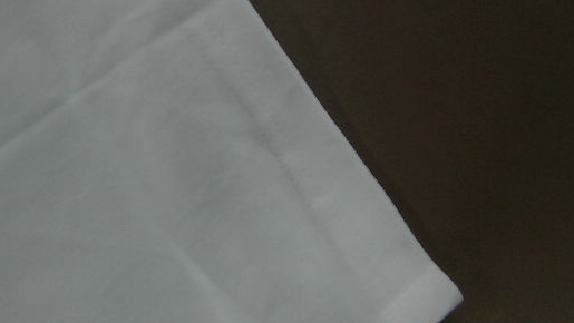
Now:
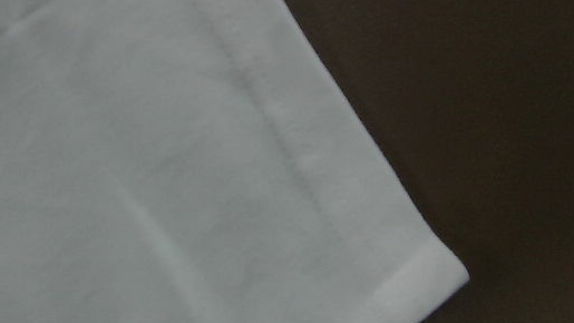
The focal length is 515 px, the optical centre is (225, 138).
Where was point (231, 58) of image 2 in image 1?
[253, 118]
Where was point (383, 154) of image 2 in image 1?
[386, 193]
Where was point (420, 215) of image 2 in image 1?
[419, 245]
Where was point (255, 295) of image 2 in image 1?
[279, 317]
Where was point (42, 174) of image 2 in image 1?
[100, 219]
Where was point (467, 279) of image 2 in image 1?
[461, 300]
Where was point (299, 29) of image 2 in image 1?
[309, 91]
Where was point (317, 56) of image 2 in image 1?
[325, 113]
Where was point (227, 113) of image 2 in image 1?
[251, 163]
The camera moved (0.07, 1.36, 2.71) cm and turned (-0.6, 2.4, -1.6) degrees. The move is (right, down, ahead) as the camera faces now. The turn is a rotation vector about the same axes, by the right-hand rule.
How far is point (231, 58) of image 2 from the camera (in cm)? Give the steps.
Same point in image 1: (253, 118)
Lens distortion: small
With the camera's turn undone = (253, 118) rotated by (0.6, -2.4, 1.6) degrees = (232, 113)
Shift in y = 113 − 58 = 55 px
Pixels from centre = 113 − 138 = -25 px
Depth = (focal length × move down − pixels from centre × move ahead) ÷ shift = (515 × 1.36 − (-25) × 2.71) ÷ 55 = (700.4 − (-67.75)) ÷ 55 = 768.15 ÷ 55 = 14.0 cm
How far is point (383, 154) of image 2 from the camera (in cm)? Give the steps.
Same point in image 1: (386, 193)
Lens distortion: small
With the camera's turn undone = (386, 193) rotated by (0.6, -2.4, 1.6) degrees = (361, 191)
Shift in y = 191 − 154 = 37 px
Pixels from centre = 191 − 138 = 53 px
Depth = (focal length × move down − pixels from centre × move ahead) ÷ shift = (515 × 1.36 − 53 × 2.71) ÷ 37 = (700.4 − 143.63) ÷ 37 = 556.77 ÷ 37 = 15.0 cm
